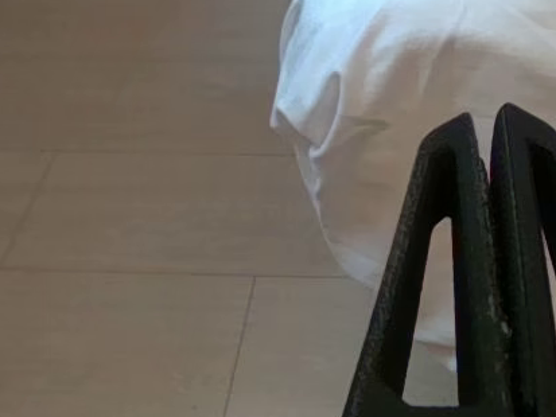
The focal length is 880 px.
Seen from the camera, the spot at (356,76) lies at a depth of 0.389 m.
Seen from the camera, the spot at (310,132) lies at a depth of 0.415 m.
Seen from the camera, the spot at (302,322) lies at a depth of 0.954 m.
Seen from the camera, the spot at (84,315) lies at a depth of 1.004 m.
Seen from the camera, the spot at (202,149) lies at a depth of 1.165 m.
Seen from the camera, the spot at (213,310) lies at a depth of 0.983 m.
